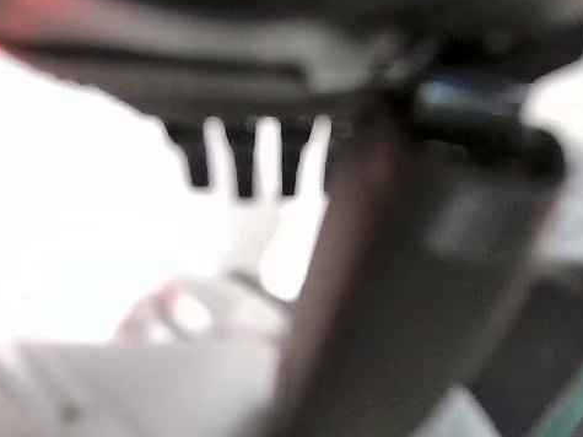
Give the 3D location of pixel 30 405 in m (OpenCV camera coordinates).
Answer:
(-0.083, 0.060, 0.112)

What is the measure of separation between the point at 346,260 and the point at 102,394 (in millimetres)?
120

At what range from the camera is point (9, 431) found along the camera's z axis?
0.333 feet

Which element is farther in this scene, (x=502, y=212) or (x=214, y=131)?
(x=214, y=131)

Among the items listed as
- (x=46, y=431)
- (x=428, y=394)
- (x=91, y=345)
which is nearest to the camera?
(x=428, y=394)

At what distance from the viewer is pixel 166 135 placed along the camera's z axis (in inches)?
5.20

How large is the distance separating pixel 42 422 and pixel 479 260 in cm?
13.2

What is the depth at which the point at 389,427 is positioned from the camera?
81 millimetres

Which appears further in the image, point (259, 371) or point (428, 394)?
point (259, 371)

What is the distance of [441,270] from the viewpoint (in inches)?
2.01

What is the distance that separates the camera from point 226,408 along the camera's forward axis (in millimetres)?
161

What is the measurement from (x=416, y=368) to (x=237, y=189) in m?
0.100

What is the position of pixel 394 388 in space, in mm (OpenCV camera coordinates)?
(20, 33, 71)

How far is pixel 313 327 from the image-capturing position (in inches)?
2.89

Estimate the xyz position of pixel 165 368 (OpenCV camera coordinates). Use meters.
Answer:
(-0.057, 0.068, 0.163)

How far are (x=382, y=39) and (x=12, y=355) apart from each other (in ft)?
0.500

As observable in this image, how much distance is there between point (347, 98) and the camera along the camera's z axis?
0.180 ft

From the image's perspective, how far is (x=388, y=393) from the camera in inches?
2.87

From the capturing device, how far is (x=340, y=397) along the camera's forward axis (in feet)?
0.258

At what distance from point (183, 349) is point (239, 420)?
0.160 ft

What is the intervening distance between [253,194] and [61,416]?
10.1 cm

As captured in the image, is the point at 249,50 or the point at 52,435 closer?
the point at 249,50

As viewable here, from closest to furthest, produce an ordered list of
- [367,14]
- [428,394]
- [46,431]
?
1. [367,14]
2. [428,394]
3. [46,431]
